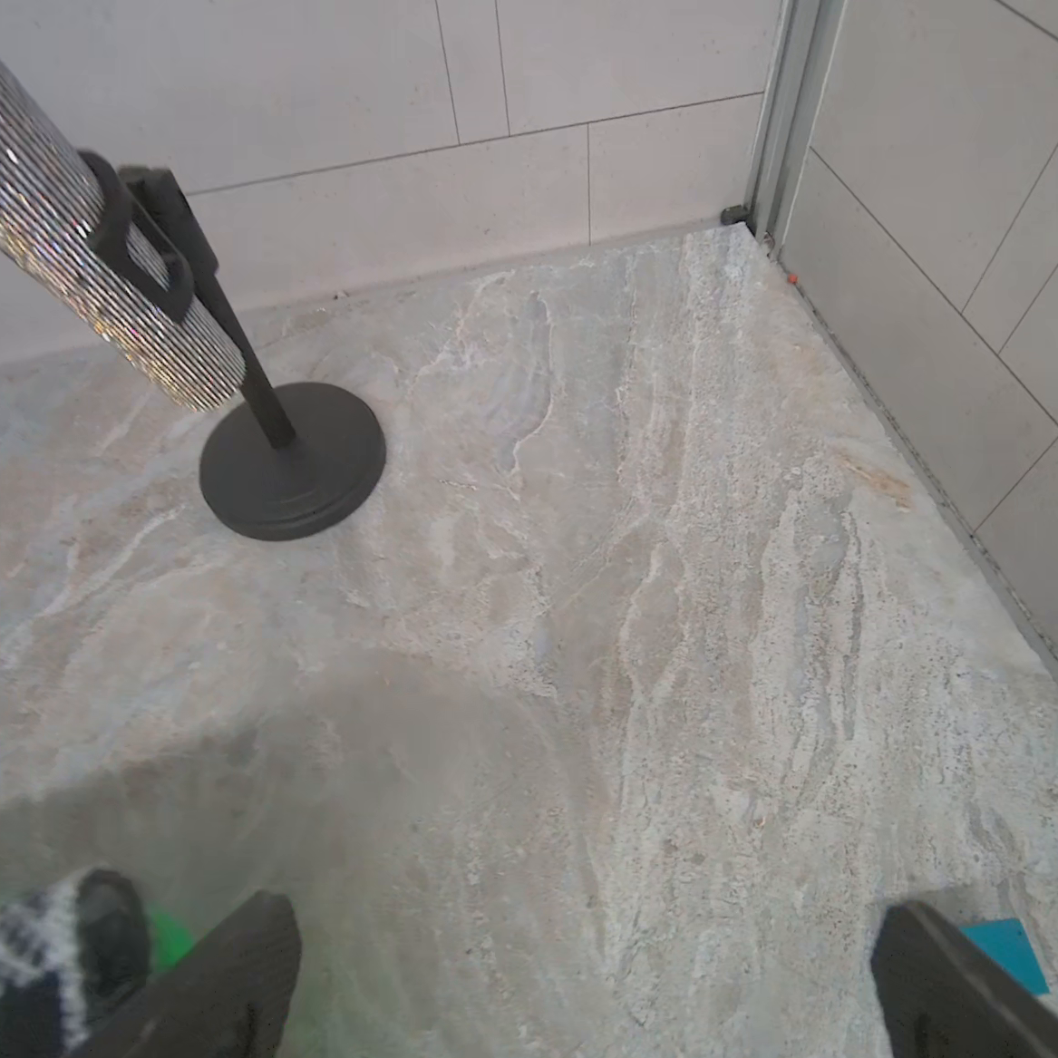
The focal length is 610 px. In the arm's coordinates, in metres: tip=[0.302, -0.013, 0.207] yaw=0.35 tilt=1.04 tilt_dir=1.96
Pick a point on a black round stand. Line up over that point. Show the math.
Black round stand: at (296, 470)
Spot straight below the gripper: (619, 952)
Gap right in the image: about -0.197 m
Gap up in the image: about 0.236 m
Image right, in the arm's axes = (cos(yaw), sin(yaw)) = (cos(0.35), sin(0.35)) = (0.939, 0.343)
Image up, in the arm's axes = (-sin(yaw), cos(yaw)) = (-0.343, 0.939)
Move = gap right * image right + gap up * image up = -0.197 * (0.939, 0.343) + 0.236 * (-0.343, 0.939) = (-0.266, 0.154) m
Goal = tip + move = (0.302, -0.013) + (-0.266, 0.154) = (0.036, 0.141) m
Distance to move = sqrt((-0.266)^2 + 0.154^2) = 0.307 m
Lined up before the move (within 0.02 m)? 0.307 >= 0.02, so no
